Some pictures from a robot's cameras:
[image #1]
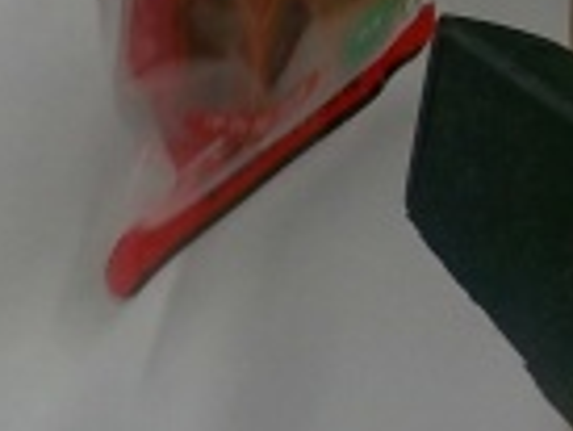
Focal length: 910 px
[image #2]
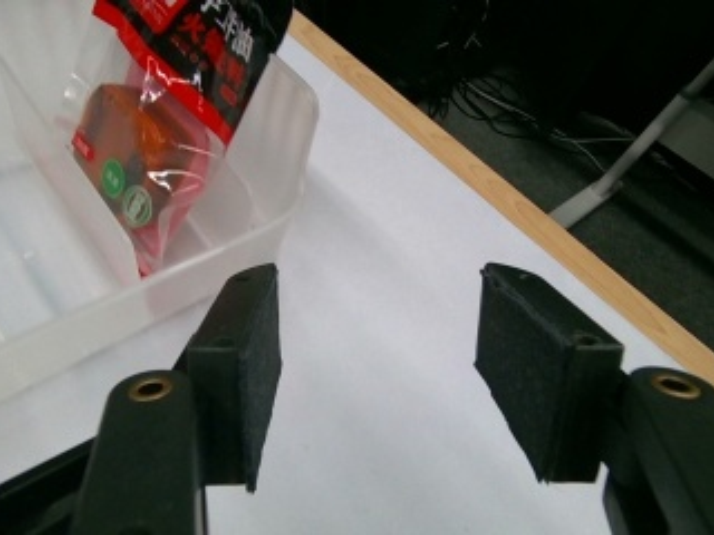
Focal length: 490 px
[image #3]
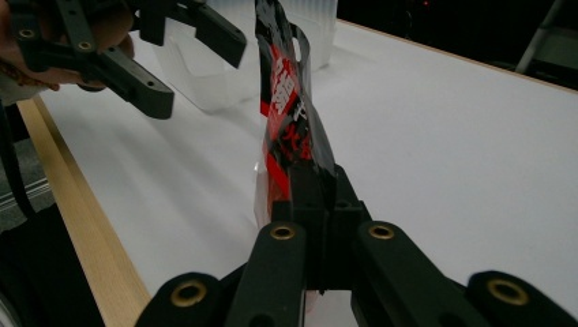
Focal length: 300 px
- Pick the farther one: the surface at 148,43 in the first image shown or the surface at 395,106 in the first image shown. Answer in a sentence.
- Of the surface at 148,43 in the first image shown and the surface at 395,106 in the first image shown, the one sitting further away is the surface at 395,106 in the first image shown.
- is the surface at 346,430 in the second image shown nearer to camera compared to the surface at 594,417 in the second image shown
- No.
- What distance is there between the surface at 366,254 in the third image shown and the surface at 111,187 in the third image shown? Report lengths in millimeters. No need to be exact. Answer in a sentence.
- The real-world distance between the surface at 366,254 in the third image shown and the surface at 111,187 in the third image shown is approximately 271 mm.
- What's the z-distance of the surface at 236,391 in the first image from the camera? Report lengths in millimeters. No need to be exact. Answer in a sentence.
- The surface at 236,391 in the first image has a depth from the camera of 208 mm.
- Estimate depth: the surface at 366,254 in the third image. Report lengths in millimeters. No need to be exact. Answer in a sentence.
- From the lens, the surface at 366,254 in the third image is about 65 mm away.
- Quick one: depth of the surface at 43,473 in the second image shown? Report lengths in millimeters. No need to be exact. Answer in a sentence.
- The distance between the lens and the surface at 43,473 in the second image shown is 59 mm.
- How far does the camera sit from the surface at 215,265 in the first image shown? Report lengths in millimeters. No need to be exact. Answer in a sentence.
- The distance from the camera to the surface at 215,265 in the first image shown comes out to 224 mm.
